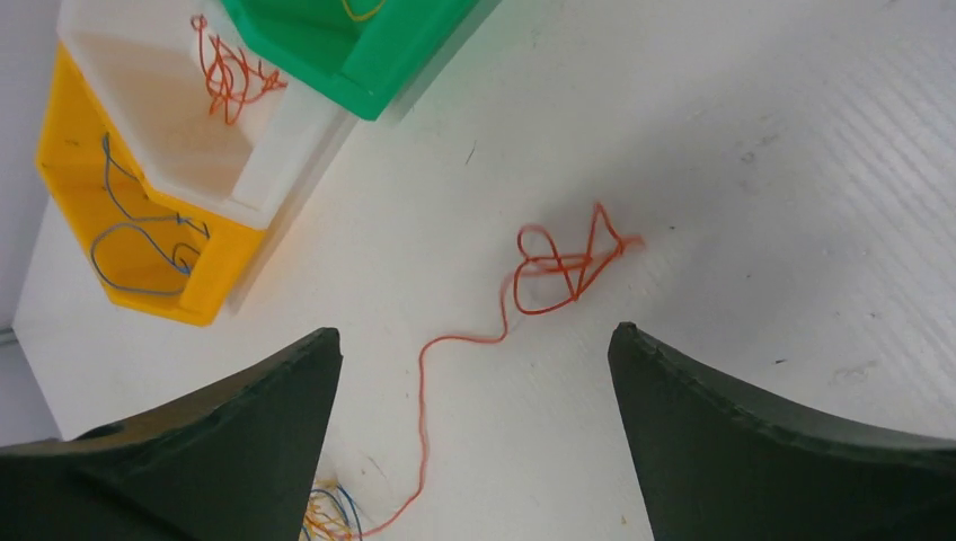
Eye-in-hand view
In the left-right direction, the yellow bin @ <170, 253> is displaced from the claw by 24.8 centimetres to the left.
Along where the gripper points, the separation between its tips and the yellow bin @ <170, 253> is 18.1 centimetres.
